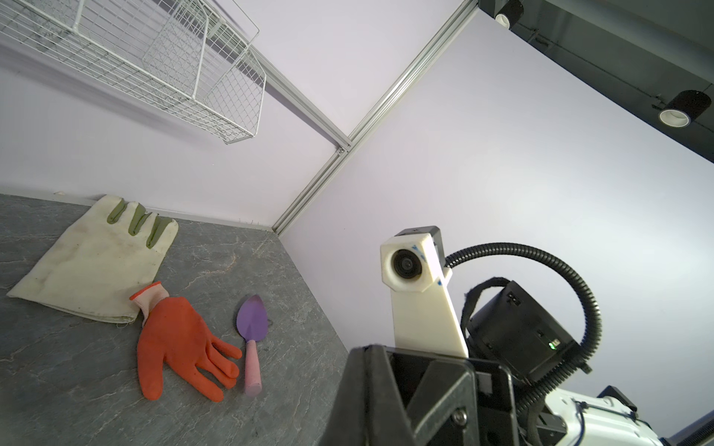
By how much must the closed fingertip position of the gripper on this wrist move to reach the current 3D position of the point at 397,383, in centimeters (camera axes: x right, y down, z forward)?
(2.3, 4.5, 6.2)

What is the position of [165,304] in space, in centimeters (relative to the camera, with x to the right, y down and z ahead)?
(-32.0, 13.0, 40.8)

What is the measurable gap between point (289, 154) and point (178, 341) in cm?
51.1

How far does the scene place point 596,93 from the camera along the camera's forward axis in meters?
0.643

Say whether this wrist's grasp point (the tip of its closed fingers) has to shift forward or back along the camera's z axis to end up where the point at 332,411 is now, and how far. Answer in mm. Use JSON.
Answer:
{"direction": "back", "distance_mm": 29}

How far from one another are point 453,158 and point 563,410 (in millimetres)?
610

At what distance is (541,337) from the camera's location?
0.189m

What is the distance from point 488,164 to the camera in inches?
28.10

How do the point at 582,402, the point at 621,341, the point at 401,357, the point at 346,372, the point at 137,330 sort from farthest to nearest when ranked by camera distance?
the point at 621,341
the point at 137,330
the point at 582,402
the point at 401,357
the point at 346,372

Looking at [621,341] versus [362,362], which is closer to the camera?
[362,362]

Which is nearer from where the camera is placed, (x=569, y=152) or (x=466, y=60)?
(x=569, y=152)

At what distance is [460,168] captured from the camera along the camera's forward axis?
0.741m

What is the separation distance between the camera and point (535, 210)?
0.660 m

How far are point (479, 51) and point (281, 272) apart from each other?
0.868 meters

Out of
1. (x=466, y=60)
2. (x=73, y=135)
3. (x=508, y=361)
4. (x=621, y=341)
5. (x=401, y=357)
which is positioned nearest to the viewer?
(x=401, y=357)

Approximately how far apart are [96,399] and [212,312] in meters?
0.194

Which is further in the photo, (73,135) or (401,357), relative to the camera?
(73,135)

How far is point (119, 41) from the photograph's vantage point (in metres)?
0.363

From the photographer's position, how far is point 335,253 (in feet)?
2.767

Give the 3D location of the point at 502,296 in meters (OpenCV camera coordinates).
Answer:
(0.123, 0.062, 0.218)

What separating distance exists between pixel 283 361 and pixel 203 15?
1.971ft

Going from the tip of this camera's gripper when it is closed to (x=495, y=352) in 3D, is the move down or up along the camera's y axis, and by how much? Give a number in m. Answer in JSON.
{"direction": "down", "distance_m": 0.049}

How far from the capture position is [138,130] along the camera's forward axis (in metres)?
0.465

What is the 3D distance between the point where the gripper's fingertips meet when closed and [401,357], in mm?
77

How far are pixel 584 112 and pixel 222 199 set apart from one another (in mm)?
986

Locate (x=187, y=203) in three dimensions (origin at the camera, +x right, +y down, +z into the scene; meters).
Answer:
(-0.437, -0.039, 0.628)

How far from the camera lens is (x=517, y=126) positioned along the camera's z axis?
699mm
